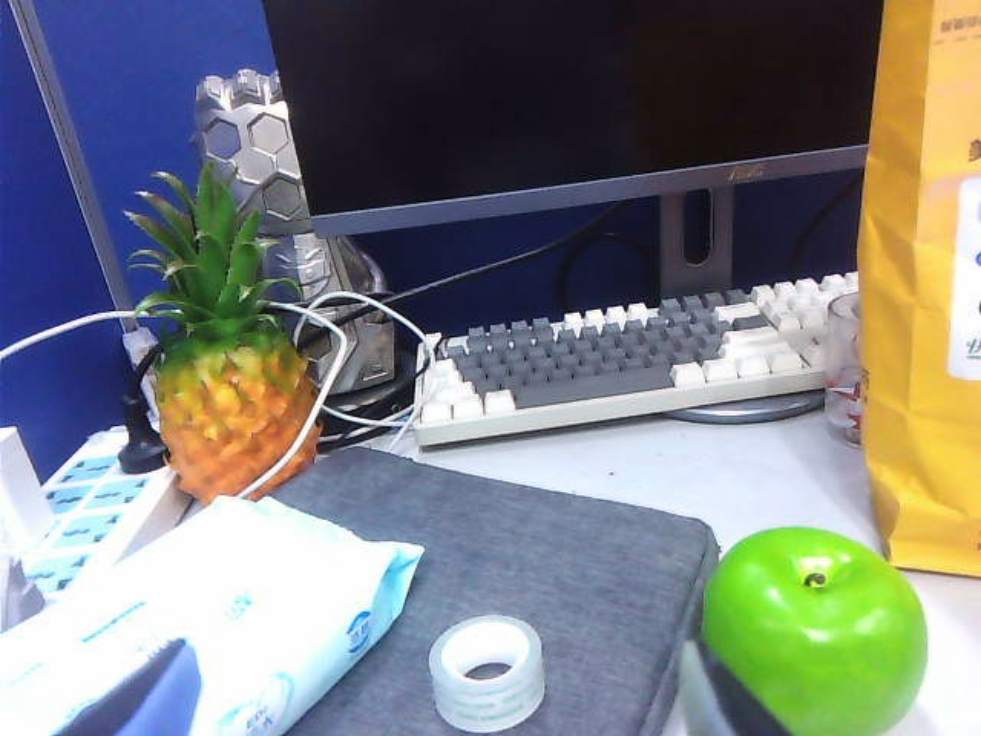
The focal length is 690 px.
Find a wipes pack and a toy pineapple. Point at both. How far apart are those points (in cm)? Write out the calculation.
Wipes pack: pixel (232, 612), depth ~ 29.4 cm
Toy pineapple: pixel (232, 400), depth ~ 43.1 cm
Offset across the image ~ 9.9 cm
Depth offset = 43.1 - 29.4 = 13.7 cm
Straight-line distance = sqrt(offset across the image**2 + depth offset**2) = sqrt(9.9**2 + 13.7**2) = 16.9 cm
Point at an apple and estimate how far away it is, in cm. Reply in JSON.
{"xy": [814, 627], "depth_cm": 24.4}
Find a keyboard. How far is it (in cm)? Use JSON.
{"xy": [615, 359], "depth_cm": 54.2}
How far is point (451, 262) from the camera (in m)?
0.64
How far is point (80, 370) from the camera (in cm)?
55.9
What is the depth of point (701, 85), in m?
0.47
